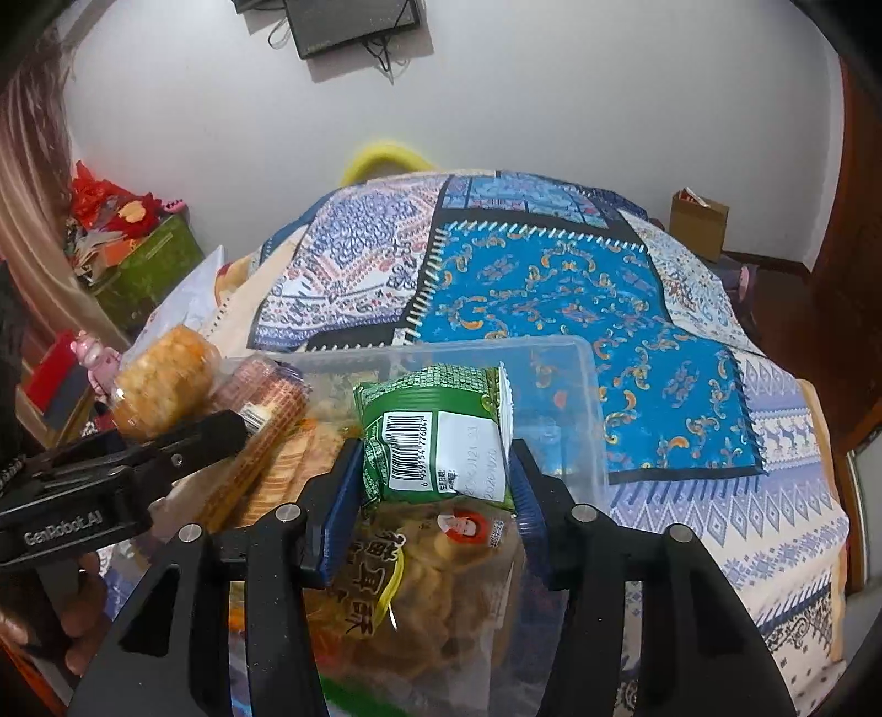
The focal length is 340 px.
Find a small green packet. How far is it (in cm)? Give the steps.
Location: (436, 424)
Edges: (363, 437), (511, 436)
Span in the image = √((511 - 363)² + (437 - 436)²) = 148 px
Real span ≈ 4.8 cm
Distance = focal length · real span / span in the image = 340 · 4.8 / 148 = 11.0 cm
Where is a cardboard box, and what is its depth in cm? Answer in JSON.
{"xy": [696, 225], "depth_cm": 75.4}
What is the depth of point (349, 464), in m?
0.10
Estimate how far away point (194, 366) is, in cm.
13.1
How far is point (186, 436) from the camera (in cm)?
10.6
